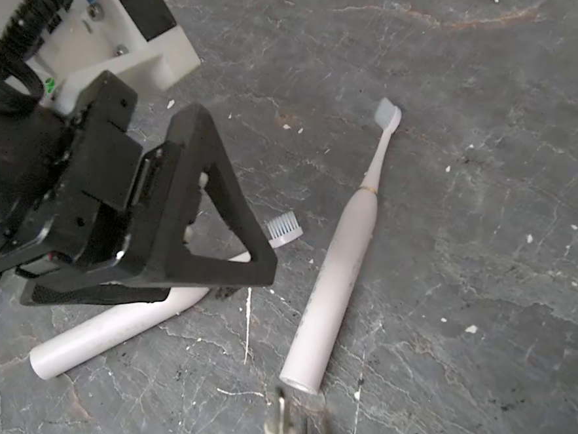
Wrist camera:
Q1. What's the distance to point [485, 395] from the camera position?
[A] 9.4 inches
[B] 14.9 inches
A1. A

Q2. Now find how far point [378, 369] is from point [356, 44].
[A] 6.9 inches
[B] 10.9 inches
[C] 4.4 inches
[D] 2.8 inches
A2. B

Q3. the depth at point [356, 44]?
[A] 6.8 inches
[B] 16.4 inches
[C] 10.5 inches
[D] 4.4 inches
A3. B

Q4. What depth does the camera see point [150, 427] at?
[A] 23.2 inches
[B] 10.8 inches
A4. B

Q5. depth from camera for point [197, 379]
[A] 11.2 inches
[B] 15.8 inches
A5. A

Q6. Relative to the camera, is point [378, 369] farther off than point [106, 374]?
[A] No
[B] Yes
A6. A

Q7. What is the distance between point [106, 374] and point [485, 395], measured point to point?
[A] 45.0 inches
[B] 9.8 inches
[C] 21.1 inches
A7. B

